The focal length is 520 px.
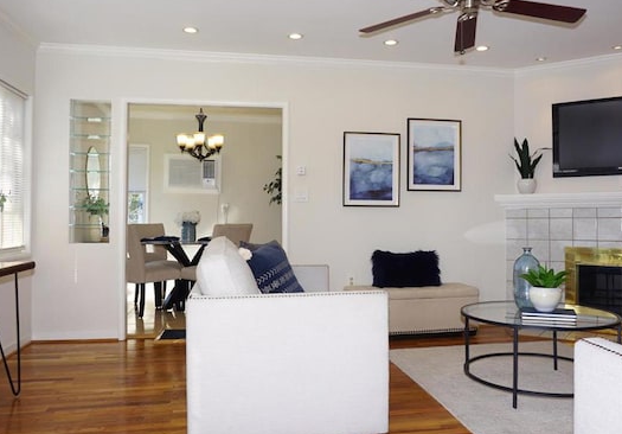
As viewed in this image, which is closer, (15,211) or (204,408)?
(204,408)

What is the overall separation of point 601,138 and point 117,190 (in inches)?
169

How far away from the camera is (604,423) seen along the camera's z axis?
4.11 feet

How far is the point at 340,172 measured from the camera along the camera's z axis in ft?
15.7

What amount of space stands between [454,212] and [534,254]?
830 millimetres

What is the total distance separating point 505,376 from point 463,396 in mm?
520

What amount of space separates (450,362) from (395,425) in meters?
1.22

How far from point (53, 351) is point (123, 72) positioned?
7.69 ft

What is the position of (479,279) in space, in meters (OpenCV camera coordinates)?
(1.63, 0.60, 5.00)

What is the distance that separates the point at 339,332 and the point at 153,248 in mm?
5285

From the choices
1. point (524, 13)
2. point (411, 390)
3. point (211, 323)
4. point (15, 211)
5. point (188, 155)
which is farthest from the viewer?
point (188, 155)

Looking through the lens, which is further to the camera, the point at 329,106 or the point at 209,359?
the point at 329,106

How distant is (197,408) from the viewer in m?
2.13

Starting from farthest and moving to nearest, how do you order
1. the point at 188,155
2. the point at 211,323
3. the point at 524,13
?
1. the point at 188,155
2. the point at 524,13
3. the point at 211,323

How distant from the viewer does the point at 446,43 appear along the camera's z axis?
4285mm

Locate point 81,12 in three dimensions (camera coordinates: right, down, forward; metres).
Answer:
(-1.61, -1.44, 3.73)

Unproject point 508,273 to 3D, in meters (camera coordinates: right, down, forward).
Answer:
(1.91, 0.54, 4.97)

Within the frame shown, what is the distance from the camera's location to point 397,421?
2.67 m

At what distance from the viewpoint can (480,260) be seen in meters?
5.00

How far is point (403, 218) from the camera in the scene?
4900 mm

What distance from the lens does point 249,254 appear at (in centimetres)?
274

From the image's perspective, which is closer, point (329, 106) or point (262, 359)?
point (262, 359)

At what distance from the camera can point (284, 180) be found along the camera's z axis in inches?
187
